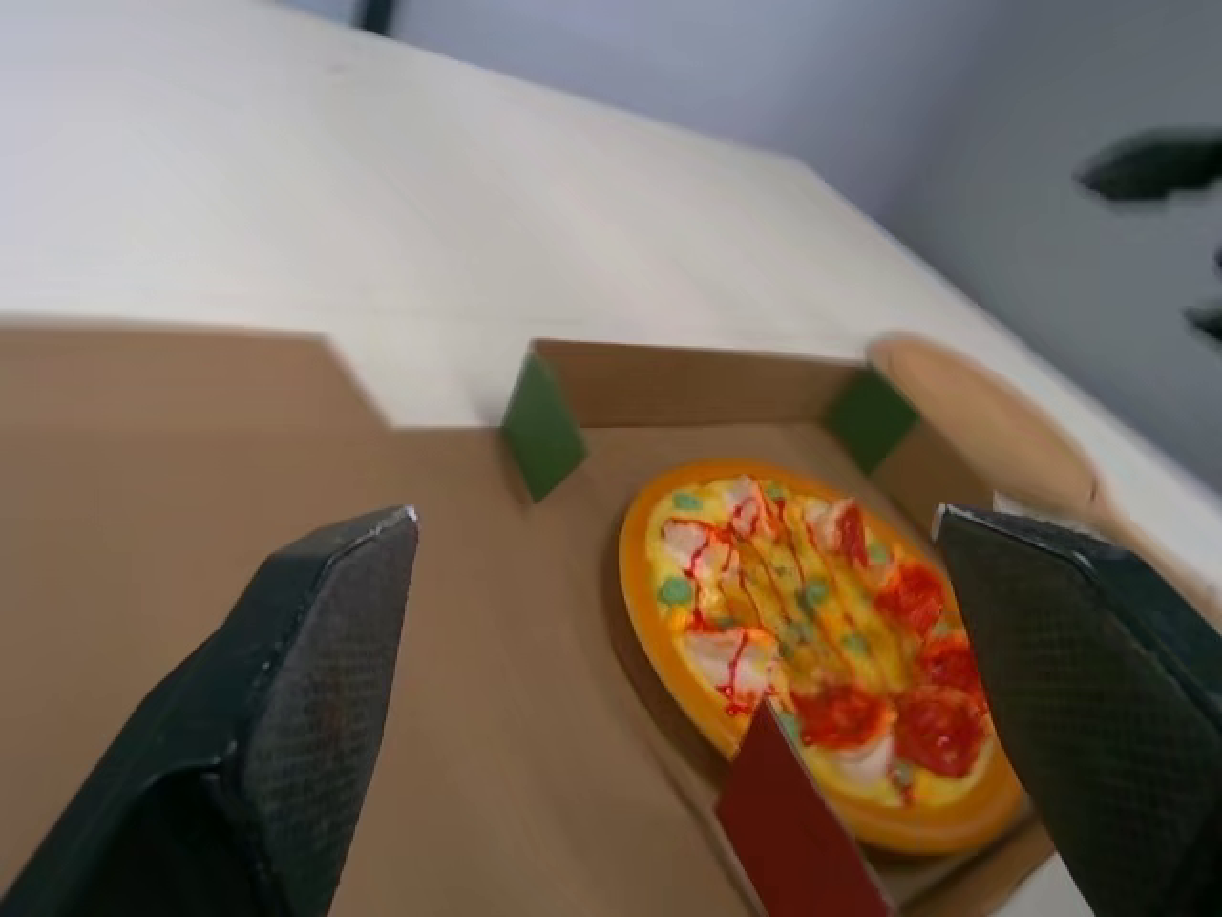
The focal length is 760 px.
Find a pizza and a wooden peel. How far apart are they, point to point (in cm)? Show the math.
Pizza: at (795, 610), depth: about 27.8 cm
Wooden peel: at (999, 430), depth: about 53.7 cm
Offset in the image plane: about 22.4 cm
Depth offset = 53.7 - 27.8 = 25.9 cm
Straight-line distance = sqrt(offset in the image plane^2 + depth offset^2) = sqrt(22.4^2 + 25.9^2) = 34.2 cm
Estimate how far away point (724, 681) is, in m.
0.236
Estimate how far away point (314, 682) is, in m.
0.068
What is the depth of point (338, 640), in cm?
7.4
